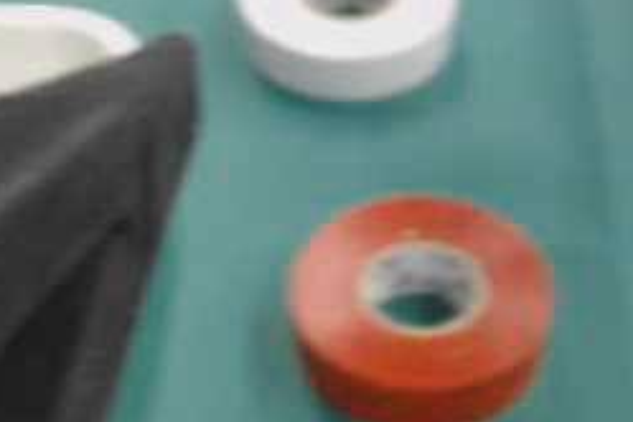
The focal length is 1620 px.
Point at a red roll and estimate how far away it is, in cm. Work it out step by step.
Pixel: (423, 298)
Edges: (293, 315), (550, 315)
Apparent size = 550 - 293 = 257 px
Actual size ≈ 7.2 cm
Depth = focal length * actual size / apparent size = 1620 * 7.2 / 257 = 45.4 cm
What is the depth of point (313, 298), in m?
0.46
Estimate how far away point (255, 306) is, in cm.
47.8
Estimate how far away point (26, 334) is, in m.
0.14
